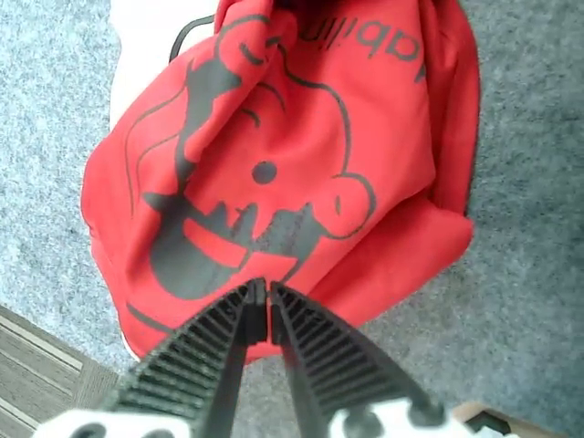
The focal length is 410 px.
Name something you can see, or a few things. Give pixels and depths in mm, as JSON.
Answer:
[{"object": "red shirt", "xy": [389, 138], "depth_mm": 167}]

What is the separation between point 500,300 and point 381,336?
6.5cm

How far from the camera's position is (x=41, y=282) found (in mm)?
295

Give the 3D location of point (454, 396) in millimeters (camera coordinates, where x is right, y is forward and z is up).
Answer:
(88, 220, -94)

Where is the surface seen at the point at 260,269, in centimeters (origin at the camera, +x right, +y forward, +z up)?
(-1.2, 16.4, -2.0)

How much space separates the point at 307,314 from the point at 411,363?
0.461 ft

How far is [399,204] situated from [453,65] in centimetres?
7.6

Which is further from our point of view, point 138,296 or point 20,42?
point 20,42

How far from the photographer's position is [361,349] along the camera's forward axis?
3.75 inches

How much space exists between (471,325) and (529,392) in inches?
1.72

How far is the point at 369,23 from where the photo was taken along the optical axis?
17.9 cm

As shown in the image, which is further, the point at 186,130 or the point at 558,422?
the point at 558,422

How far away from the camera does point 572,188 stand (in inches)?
8.02

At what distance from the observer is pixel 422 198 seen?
0.608 feet

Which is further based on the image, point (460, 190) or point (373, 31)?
point (460, 190)

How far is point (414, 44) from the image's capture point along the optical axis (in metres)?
0.173

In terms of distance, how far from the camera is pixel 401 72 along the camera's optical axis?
0.562ft

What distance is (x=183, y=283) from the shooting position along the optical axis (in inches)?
6.65
